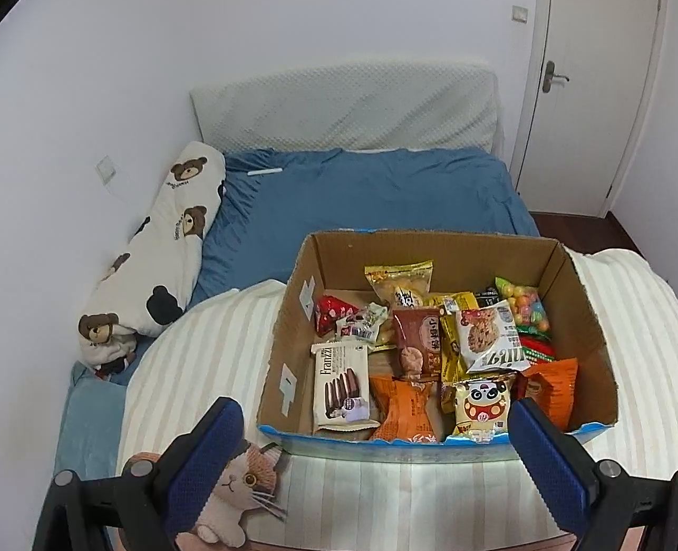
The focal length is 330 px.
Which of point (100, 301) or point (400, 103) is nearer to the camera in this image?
point (100, 301)

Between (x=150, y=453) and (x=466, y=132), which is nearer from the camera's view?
(x=150, y=453)

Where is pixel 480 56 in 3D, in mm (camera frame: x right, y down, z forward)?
(599, -1017, 1121)

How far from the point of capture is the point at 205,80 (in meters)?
1.272

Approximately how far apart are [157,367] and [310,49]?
53.85 inches

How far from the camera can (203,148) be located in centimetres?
130.7

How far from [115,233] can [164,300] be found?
14.63 inches

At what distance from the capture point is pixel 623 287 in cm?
38.9

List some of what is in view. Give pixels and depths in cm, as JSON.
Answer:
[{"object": "cardboard box", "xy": [287, 347], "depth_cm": 33.1}, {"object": "brown cookie pack", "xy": [416, 342], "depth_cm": 34.7}, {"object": "Franzzi cookie pack", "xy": [340, 387], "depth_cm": 32.8}, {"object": "panda pack", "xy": [482, 403], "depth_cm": 27.9}, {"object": "white headboard cushion", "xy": [345, 105], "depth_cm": 133.6}, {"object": "candy bag", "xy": [524, 302], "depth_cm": 35.6}]

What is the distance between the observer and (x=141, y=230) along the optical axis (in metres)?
1.046

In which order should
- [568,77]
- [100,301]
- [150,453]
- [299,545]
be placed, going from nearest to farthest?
1. [299,545]
2. [150,453]
3. [100,301]
4. [568,77]

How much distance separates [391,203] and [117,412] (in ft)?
3.571

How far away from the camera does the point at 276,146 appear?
1.495 metres

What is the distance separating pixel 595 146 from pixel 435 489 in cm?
198.3

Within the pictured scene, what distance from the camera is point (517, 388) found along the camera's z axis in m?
0.289

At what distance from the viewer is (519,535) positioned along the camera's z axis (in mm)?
221

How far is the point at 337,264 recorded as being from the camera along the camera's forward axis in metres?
0.425

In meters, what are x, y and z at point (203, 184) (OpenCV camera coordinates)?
(-0.552, -0.373, 1.195)
